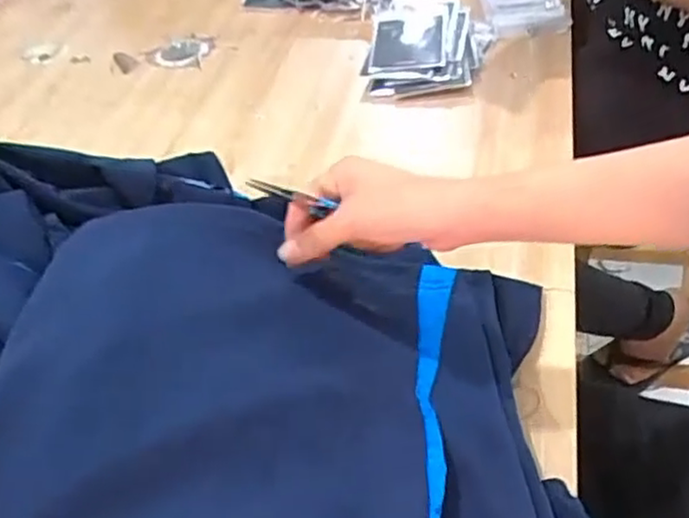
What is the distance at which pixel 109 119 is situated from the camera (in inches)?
34.80

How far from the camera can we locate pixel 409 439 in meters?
0.39

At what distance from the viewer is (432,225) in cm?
41.9

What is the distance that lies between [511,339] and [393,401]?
0.13 meters

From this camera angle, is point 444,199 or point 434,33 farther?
point 434,33

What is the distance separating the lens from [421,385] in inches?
17.13

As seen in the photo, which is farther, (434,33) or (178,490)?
(434,33)

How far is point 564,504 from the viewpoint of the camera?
0.40m

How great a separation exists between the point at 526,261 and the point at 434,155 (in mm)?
278

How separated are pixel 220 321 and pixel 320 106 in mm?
441

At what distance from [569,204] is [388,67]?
430 millimetres

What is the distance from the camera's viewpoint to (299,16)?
961 mm

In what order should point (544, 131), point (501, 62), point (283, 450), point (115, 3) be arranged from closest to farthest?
point (283, 450) < point (544, 131) < point (501, 62) < point (115, 3)

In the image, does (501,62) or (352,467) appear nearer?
(352,467)

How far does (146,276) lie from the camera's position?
407mm

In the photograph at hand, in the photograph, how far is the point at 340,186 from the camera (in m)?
0.45

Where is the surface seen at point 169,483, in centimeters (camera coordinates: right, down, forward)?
(-7.6, 10.0, 32.1)

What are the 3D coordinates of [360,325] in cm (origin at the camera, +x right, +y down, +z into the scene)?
(1.2, 4.4, 45.9)

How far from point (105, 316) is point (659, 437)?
39.4 centimetres

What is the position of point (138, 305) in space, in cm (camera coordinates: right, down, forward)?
(-10.8, 2.5, 39.2)

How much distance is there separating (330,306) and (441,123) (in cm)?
36.8

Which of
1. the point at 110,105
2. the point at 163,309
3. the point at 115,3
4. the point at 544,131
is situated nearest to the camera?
the point at 163,309

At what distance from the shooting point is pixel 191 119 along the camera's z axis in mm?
822
